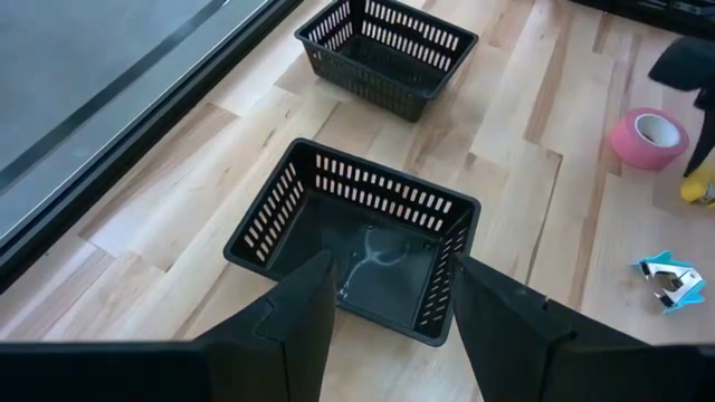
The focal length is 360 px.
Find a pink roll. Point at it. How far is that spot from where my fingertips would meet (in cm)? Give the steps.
Where the fingertips would meet: at (394, 267), depth ≈ 11.0 cm
Pink roll: at (649, 137), depth ≈ 37.3 cm
Ahead = object depth − fingertip depth = 37.3 − 11.0 = 26.3 cm
Right of the fingertips ≈ 29.1 cm
Down from the fingertips ≈ -8.8 cm
Straight-line distance = √(ahead² + right² + down²) = √(26.3² + 29.1² + (-8.8)²) = 40.2 cm
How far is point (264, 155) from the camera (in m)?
0.347
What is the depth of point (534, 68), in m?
0.426
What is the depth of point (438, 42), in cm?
39.0
